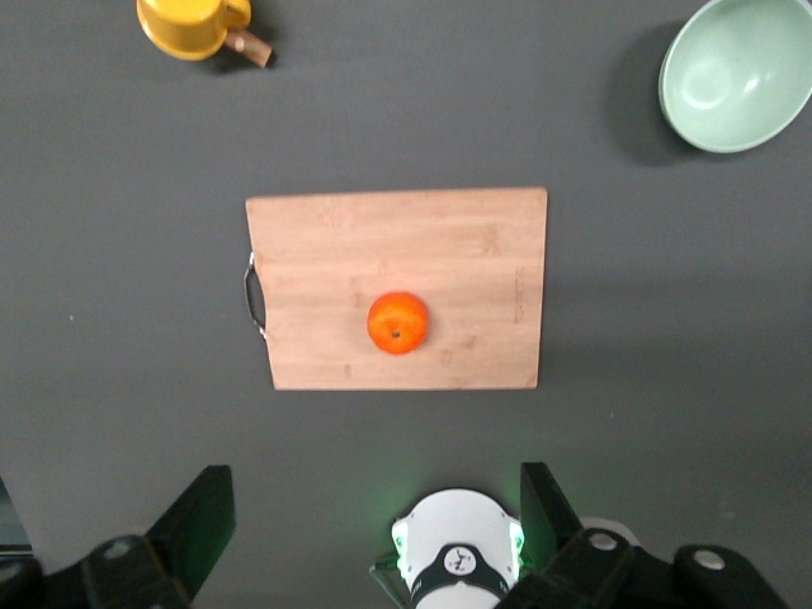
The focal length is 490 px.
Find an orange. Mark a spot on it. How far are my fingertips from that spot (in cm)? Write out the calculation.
Where the fingertips would meet: pixel (378, 495), depth ≈ 16.4 cm
Orange: pixel (399, 316), depth ≈ 52.2 cm
Ahead = object depth - fingertip depth = 52.2 - 16.4 = 35.8 cm
Right of the fingertips ≈ -0.1 cm
Down from the fingertips ≈ -5.5 cm
Total distance = √(ahead² + right² + down²) = √(35.8² + (-0.1)² + (-5.5)²) = 36.2 cm
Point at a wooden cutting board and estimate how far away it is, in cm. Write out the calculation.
Position in the image: (463, 250)
Edge pixels: (263, 291), (542, 287)
Span in pixels = √((542 - 263)² + (291 - 287)²) = 279 px
Actual span ≈ 32.3 cm
Depth = focal length · actual span / span in pixels = 490 · 32.3 / 279 = 56.7 cm
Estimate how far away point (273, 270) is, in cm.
56.9
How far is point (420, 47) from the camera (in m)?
0.492
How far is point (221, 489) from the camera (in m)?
0.141
